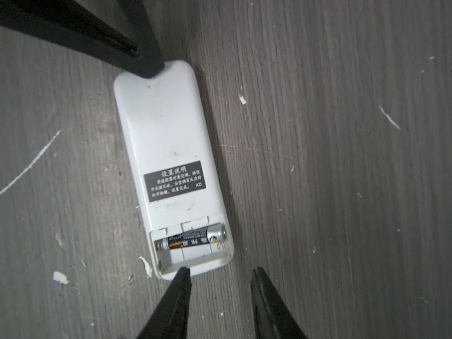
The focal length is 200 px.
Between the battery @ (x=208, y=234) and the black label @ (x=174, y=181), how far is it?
Around 3.9 cm.
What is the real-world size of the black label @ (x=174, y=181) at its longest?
Around 3.7 cm.
